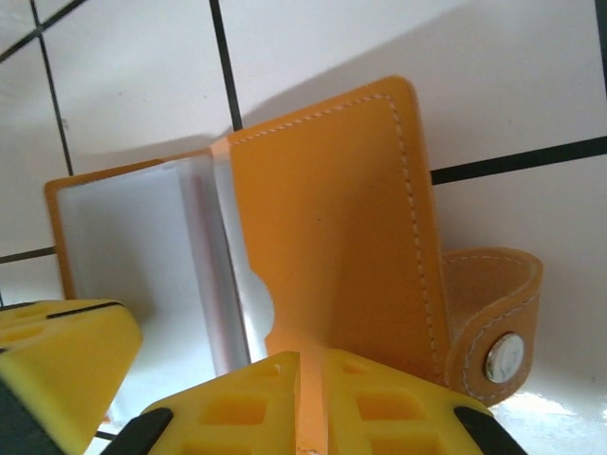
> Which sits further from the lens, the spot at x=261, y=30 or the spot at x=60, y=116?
spot at x=60, y=116
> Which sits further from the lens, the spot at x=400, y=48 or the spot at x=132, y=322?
spot at x=132, y=322
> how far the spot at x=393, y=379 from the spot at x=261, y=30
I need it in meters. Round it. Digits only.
0.11
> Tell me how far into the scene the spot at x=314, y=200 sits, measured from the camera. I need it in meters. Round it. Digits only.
0.09
